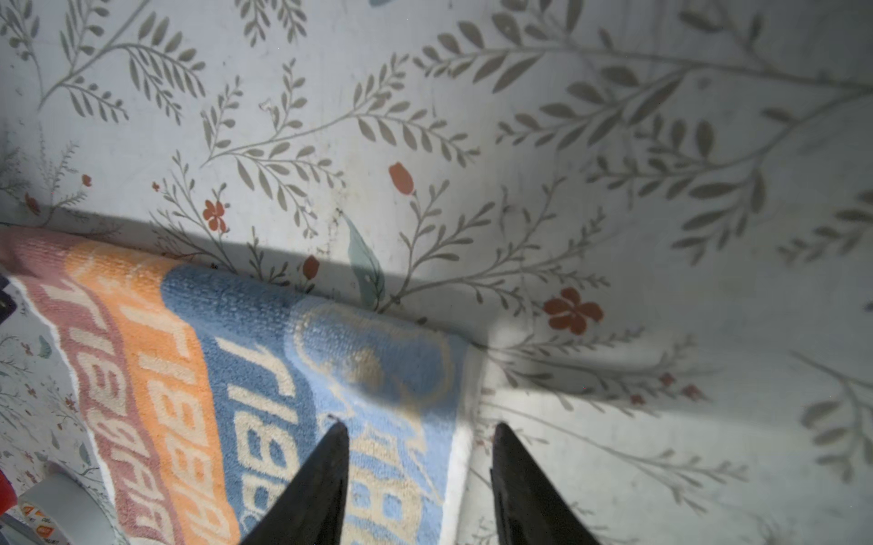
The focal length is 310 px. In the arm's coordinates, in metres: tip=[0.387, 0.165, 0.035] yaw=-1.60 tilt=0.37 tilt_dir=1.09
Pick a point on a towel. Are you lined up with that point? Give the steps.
Towel: pixel (219, 366)
Going straight down, the gripper lands at: (426, 421)
Gap right in the image ~ -0.103 m
Gap up in the image ~ -0.008 m (as if seen from straight overhead; perspective puts the point's pixel above the landing spot)
Image right, in the arm's axes = (cos(yaw), sin(yaw)) = (cos(-1.60), sin(-1.60)) = (-0.029, -1.000)
Image up, in the arm's axes = (-sin(yaw), cos(yaw)) = (1.000, -0.029)
Move = gap right * image right + gap up * image up = -0.103 * (-0.029, -1.000) + (-0.008) * (1.000, -0.029) = (-0.005, 0.103) m
Target = tip + move = (0.387, 0.165) + (-0.005, 0.103) = (0.382, 0.268) m
Length of the move = sqrt((-0.005)**2 + 0.103**2) = 0.103 m
Lined up (within 0.02 m)? 0.103 >= 0.02, so no
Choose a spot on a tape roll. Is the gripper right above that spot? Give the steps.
Tape roll: pixel (65, 515)
Going straight down, the gripper lands at: (426, 421)
Gap right in the image ~ -0.345 m
Gap up in the image ~ -0.209 m
Image right, in the arm's axes = (cos(yaw), sin(yaw)) = (cos(-1.60), sin(-1.60)) = (-0.029, -1.000)
Image up, in the arm's axes = (-sin(yaw), cos(yaw)) = (1.000, -0.029)
Move = gap right * image right + gap up * image up = -0.345 * (-0.029, -1.000) + (-0.209) * (1.000, -0.029) = (-0.199, 0.351) m
Target = tip + move = (0.387, 0.165) + (-0.199, 0.351) = (0.188, 0.516) m
Length of the move = sqrt((-0.199)**2 + 0.351**2) = 0.403 m
Lined up (within 0.02 m)? 0.403 >= 0.02, so no
